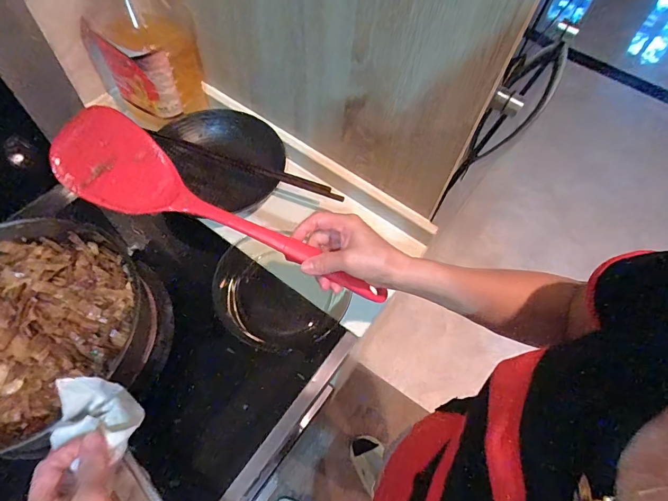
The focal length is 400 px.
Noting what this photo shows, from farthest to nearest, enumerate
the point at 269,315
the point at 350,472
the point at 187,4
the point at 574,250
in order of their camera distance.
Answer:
1. the point at 574,250
2. the point at 350,472
3. the point at 187,4
4. the point at 269,315

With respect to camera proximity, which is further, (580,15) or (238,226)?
(580,15)

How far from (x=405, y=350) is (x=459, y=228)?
0.554 meters

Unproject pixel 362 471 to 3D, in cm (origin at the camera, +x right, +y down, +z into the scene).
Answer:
(8.1, 62.8, 113.6)

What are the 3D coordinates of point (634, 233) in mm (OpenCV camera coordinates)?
(1163, -64, 1544)

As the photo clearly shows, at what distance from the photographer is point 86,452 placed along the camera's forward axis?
12.94 inches

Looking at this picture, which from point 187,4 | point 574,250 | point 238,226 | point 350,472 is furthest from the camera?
point 574,250

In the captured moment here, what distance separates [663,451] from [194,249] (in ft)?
1.682

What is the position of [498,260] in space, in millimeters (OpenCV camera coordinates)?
(679, 40, 1651)

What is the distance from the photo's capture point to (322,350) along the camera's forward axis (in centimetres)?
56.2

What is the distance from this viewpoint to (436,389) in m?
1.262

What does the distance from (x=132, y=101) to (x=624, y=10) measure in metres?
0.900

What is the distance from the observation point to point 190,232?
0.554m

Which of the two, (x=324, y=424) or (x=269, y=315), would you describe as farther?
(x=324, y=424)

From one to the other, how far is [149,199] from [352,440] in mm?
1017

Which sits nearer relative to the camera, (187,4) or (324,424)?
(187,4)

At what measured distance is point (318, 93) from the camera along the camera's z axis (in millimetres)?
571

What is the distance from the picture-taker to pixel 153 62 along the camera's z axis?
1.946ft

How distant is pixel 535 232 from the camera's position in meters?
1.564

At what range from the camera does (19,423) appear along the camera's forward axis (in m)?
0.410

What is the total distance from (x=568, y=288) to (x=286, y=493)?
1051 mm

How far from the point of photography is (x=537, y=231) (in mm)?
1561

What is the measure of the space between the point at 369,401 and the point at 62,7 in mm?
1187
